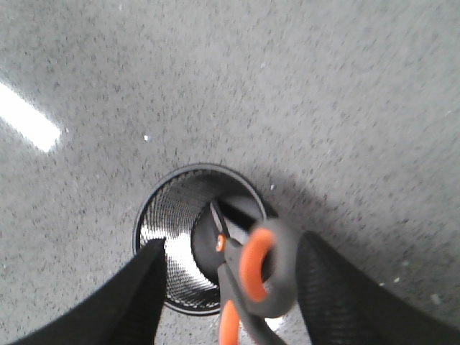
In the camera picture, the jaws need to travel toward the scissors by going down.
